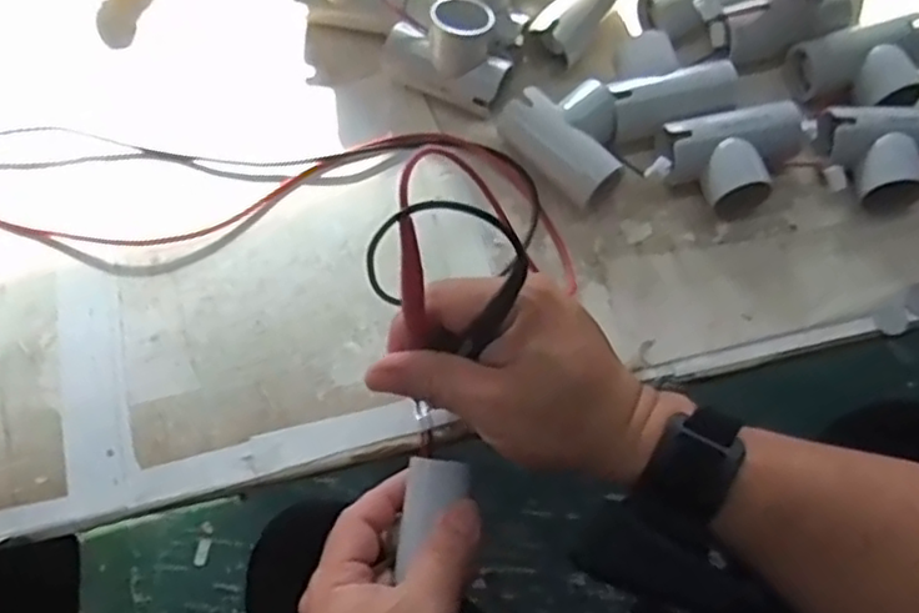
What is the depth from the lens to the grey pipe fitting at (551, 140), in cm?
45.5
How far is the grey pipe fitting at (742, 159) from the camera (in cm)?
44.5
